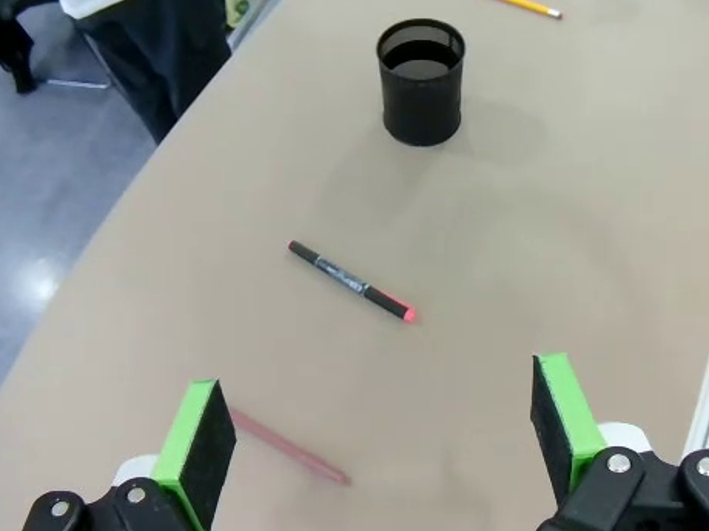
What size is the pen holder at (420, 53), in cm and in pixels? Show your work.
Real size ≈ 12.6 cm
Opposite edges: (420, 19), (420, 145)
Apparent size = 145 − 19 = 126 px
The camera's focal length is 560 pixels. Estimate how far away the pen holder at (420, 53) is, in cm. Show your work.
Depth = focal length × real size ÷ apparent size = 560 × 12.6 ÷ 126 = 56.0 cm
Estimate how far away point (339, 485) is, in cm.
41.6
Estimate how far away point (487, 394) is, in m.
0.441
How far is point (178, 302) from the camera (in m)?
0.503
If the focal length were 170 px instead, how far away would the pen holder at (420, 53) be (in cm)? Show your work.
Depth = focal length × real size ÷ apparent size = 170 × 12.6 ÷ 126 = 17.0 cm
